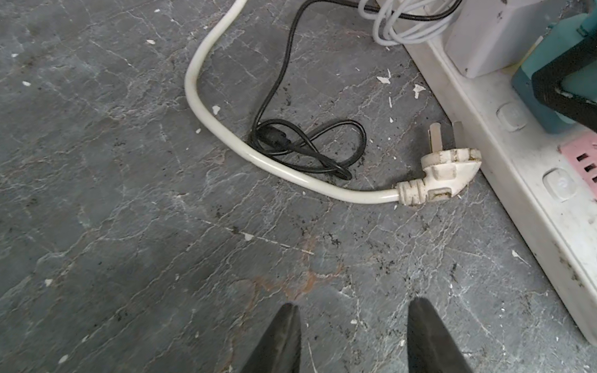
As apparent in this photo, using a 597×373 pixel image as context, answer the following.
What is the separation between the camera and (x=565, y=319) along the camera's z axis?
0.174m

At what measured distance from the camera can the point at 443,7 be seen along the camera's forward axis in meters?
0.192

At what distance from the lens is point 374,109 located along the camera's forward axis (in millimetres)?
219

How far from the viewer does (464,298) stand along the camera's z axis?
181mm

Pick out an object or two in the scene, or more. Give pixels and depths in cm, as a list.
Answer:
- teal plug [532, 88]: 16.4 cm
- pronged plug [443, 173]: 17.9 cm
- power strip [529, 179]: 16.8 cm

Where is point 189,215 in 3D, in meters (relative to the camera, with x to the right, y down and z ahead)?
(-0.057, 0.013, 0.203)

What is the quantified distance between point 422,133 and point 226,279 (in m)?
0.139

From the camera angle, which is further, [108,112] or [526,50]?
[108,112]

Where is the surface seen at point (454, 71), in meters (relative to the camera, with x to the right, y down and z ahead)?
(0.097, -0.067, 0.194)

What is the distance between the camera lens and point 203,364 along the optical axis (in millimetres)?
181

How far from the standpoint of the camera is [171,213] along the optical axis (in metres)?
0.205

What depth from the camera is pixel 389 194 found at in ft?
0.629

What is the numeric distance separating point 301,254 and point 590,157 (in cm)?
16.8

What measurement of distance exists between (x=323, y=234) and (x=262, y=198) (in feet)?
0.131

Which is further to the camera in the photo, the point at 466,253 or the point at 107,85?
the point at 107,85

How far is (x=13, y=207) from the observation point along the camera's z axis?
0.210 m

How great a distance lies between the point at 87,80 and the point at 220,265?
14.3 cm
